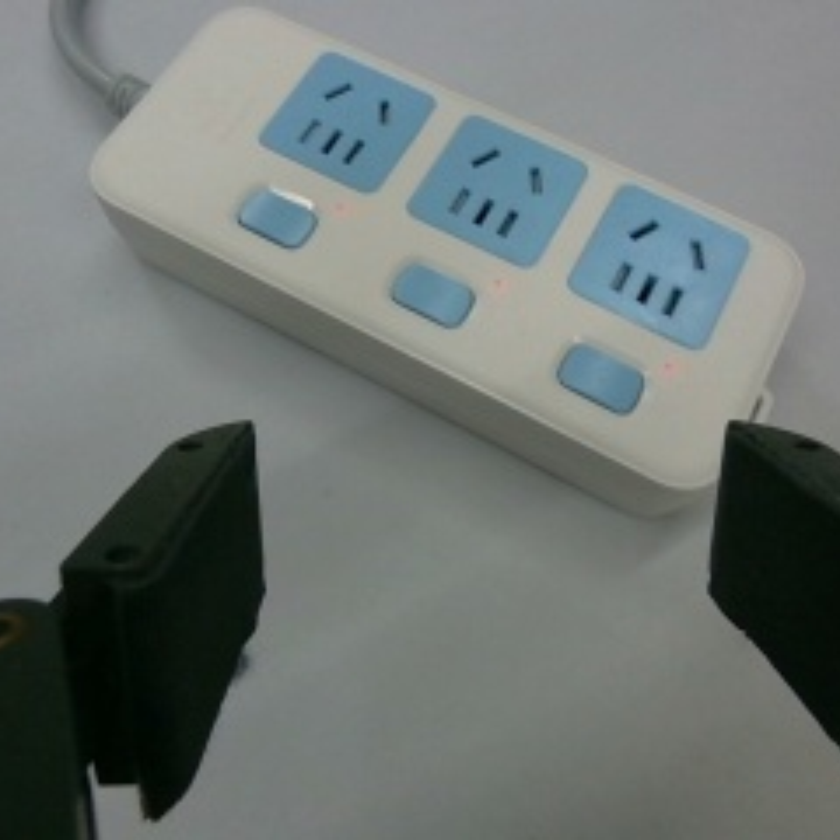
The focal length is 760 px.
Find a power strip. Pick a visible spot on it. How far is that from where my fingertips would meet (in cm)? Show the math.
Where the fingertips would meet: pixel (495, 464), depth ~ 11.2 cm
Power strip: pixel (505, 274), depth ~ 17.3 cm
Forward = object depth - fingertip depth = 17.3 - 11.2 = 6.1 cm
Right of the fingertips ~ 0.8 cm
Down from the fingertips ~ -4.0 cm
Total distance = sqrt(forward**2 + right**2 + down**2) = sqrt(6.1**2 + 0.8**2 + (-4.0)**2) = 7.3 cm
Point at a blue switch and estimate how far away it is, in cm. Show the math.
Position in the image: (593, 376)
Opposite edges: (566, 361), (638, 397)
Apparent size = sqrt((638 - 566)**2 + (397 - 361)**2) = 80 px
Real size ~ 1.7 cm
Depth = focal length * real size / apparent size = 760 * 1.7 / 80 = 16.1 cm
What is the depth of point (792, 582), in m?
0.083
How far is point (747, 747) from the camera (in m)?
0.167
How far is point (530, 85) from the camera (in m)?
0.231
